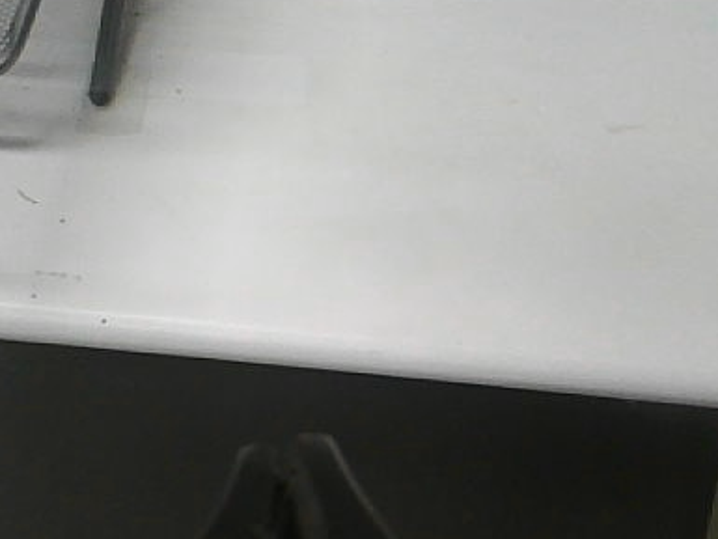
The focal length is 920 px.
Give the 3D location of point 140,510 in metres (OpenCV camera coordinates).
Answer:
(-0.251, 0.277, 1.044)

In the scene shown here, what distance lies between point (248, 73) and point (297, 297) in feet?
0.39

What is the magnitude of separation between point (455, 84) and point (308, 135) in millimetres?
76

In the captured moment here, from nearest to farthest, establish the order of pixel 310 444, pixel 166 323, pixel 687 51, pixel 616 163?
pixel 310 444 → pixel 166 323 → pixel 616 163 → pixel 687 51

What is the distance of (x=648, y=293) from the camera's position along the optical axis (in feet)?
1.30

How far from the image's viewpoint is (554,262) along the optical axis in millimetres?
399

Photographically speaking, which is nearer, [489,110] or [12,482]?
[489,110]

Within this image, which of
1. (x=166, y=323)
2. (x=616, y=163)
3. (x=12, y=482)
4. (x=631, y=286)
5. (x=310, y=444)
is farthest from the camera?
(x=12, y=482)

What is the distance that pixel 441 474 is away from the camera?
0.97m

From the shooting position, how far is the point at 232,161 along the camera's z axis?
1.342 ft

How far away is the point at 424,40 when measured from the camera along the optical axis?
0.45 metres

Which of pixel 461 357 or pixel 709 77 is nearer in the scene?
pixel 461 357

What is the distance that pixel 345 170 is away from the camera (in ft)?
1.35

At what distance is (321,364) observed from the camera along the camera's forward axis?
1.242ft

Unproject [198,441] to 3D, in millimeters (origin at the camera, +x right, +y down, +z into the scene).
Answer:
(-167, 179, 949)

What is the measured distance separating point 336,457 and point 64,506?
3.359 ft

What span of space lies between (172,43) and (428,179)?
14.1 cm

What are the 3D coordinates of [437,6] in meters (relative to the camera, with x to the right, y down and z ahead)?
(0.038, -0.130, 0.461)

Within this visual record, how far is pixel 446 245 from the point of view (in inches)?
15.69

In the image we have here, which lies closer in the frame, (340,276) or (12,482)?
(340,276)

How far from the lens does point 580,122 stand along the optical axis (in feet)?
1.43

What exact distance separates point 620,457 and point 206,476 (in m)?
0.42
